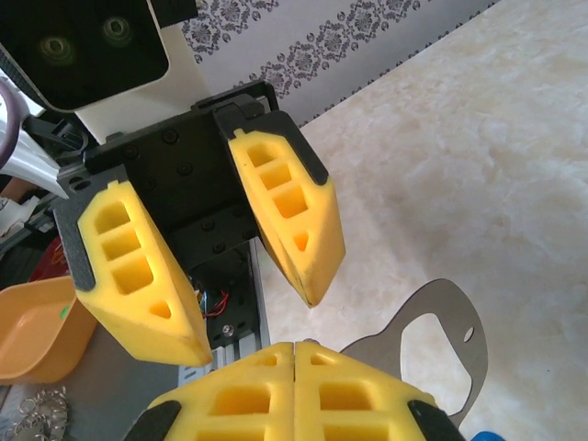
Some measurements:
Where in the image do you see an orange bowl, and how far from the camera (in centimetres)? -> (x=28, y=331), 65.4 cm
